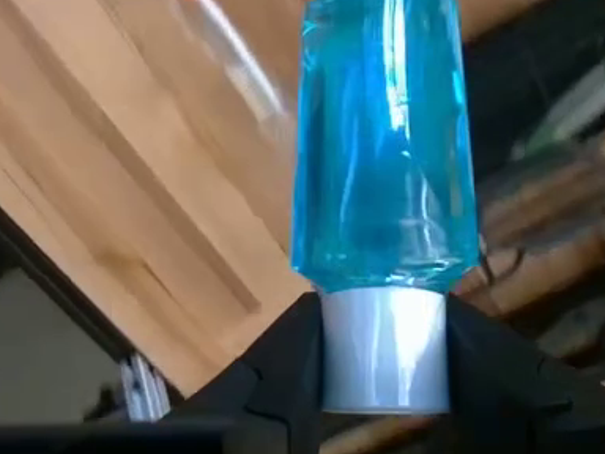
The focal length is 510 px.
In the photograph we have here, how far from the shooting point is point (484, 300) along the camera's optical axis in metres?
0.327

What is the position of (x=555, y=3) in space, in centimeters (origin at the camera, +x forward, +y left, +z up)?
(24.4, -12.7, 11.2)

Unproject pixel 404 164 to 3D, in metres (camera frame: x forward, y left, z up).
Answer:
(0.088, -0.018, 0.011)

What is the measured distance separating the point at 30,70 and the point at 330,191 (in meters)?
0.259

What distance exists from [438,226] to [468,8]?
213 millimetres

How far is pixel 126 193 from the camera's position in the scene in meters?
0.312

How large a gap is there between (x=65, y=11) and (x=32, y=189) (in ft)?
0.353

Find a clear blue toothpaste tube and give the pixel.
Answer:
(382, 126)

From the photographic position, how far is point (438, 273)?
0.086 metres

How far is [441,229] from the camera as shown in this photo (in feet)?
0.283

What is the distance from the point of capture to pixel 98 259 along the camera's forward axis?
0.333 meters

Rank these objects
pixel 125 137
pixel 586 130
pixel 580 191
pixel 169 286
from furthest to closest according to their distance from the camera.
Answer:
pixel 169 286
pixel 125 137
pixel 586 130
pixel 580 191

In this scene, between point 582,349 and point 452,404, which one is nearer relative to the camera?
point 452,404

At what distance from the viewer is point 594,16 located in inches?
9.40

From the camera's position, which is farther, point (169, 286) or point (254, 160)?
point (169, 286)

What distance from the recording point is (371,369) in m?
0.082

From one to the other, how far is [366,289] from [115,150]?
9.91 inches

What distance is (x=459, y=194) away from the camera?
0.090 meters
